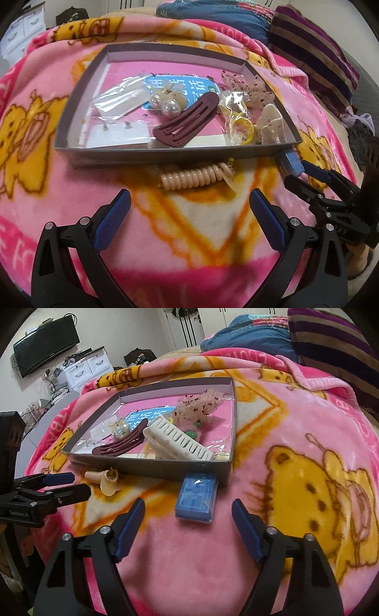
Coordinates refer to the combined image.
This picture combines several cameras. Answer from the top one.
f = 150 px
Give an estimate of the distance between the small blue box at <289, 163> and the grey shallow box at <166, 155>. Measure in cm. 16
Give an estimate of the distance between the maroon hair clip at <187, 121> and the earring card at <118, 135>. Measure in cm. 8
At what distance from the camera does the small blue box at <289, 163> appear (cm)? 16
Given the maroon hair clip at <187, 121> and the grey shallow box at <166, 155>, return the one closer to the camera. grey shallow box
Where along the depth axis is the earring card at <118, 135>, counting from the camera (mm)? 133
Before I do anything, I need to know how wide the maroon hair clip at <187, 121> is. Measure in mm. 32
